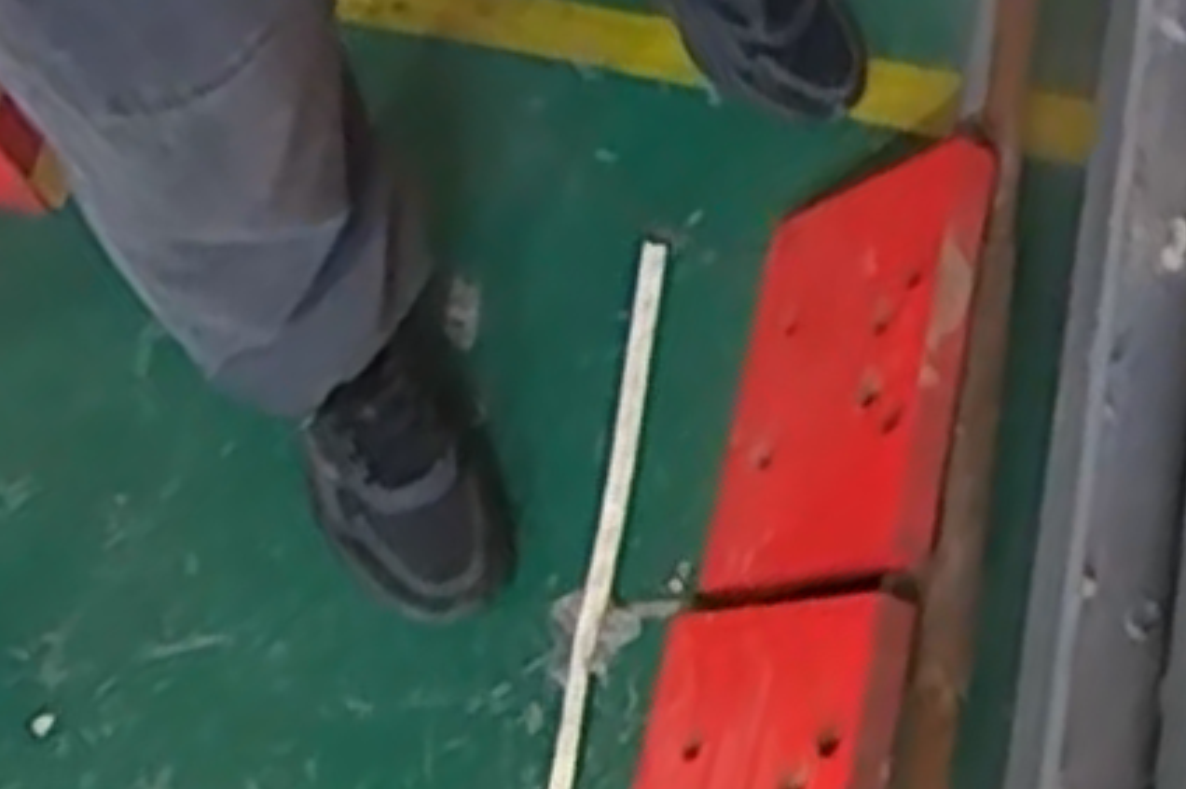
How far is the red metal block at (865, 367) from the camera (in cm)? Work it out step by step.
Opposite edges: (900, 156), (807, 593)
Actual size: about 28.6 cm
Apparent size = sqrt((900 - 807)^2 + (593 - 156)^2) = 447 px
Focal length: about 1830 px
Depth = focal length * actual size / apparent size = 1830 * 28.6 / 447 = 117.1 cm
